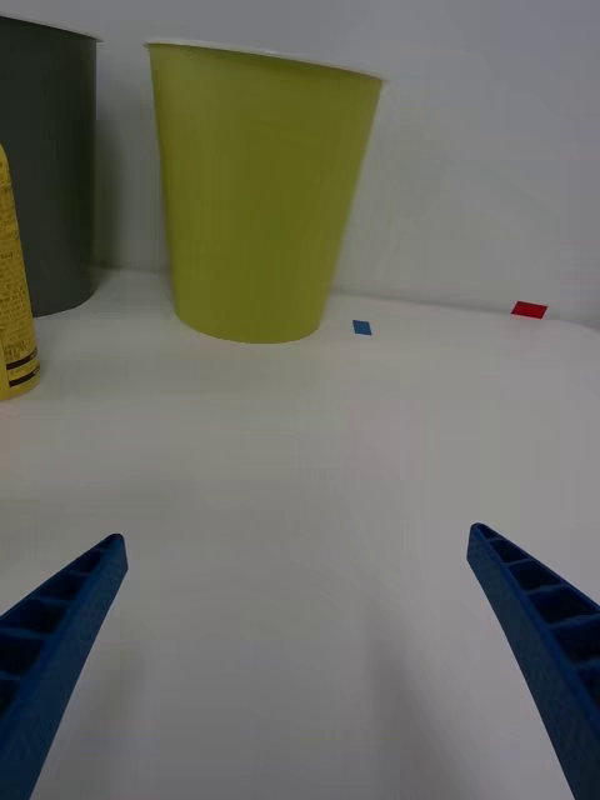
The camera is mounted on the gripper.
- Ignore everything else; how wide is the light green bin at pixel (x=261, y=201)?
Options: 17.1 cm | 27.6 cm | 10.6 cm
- 17.1 cm
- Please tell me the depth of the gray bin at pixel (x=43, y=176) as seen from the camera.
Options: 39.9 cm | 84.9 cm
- 39.9 cm
